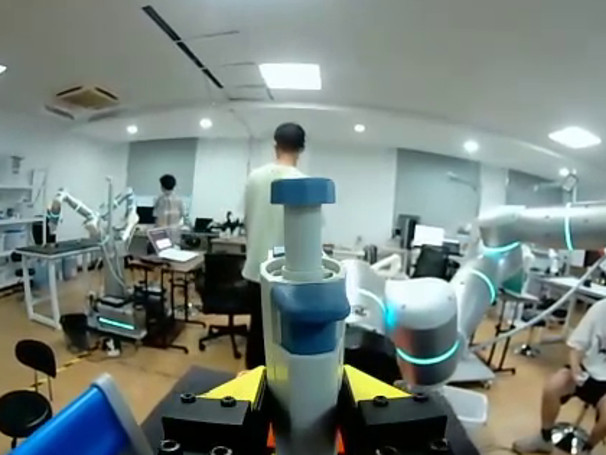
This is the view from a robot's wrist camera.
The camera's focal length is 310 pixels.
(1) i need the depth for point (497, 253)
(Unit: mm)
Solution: about 601 millimetres
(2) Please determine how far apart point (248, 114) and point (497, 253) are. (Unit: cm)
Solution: about 400.5 centimetres
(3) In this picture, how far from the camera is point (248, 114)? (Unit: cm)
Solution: about 405.5 centimetres
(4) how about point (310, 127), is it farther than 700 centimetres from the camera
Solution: no
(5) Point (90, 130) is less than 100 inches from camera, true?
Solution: no
